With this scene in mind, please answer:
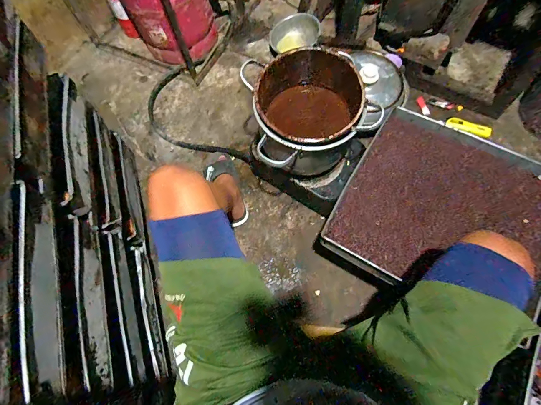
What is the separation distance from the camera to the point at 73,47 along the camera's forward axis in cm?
126.8

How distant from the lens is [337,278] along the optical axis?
0.871 metres

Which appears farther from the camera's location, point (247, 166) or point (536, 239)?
point (247, 166)

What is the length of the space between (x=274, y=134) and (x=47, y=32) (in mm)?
1097

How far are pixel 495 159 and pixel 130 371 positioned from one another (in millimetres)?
969

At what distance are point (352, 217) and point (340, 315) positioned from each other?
0.290 m

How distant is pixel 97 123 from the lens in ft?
2.661

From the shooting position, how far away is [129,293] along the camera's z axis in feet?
2.274

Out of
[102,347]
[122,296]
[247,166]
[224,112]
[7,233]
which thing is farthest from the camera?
[224,112]

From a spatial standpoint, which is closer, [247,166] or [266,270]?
[266,270]

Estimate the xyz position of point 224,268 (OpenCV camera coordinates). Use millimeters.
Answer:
(-73, 106, 482)

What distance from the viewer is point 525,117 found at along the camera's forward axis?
1.036m

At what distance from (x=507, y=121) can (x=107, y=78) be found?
1.558 metres

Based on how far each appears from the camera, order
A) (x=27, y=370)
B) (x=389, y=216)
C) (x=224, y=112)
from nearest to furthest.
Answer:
(x=27, y=370), (x=389, y=216), (x=224, y=112)

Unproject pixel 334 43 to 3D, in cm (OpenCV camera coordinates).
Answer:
(23.7, -58.6, 112.5)

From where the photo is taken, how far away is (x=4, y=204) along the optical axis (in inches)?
16.20

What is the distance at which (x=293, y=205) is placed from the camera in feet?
3.188

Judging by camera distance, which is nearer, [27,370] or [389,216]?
[27,370]

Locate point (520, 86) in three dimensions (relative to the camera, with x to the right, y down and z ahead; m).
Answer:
(0.870, -0.401, 1.050)

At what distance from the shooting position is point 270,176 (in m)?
1.001

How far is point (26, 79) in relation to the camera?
22.34 inches

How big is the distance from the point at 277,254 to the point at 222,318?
0.465 meters

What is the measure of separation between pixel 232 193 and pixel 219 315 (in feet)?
1.733
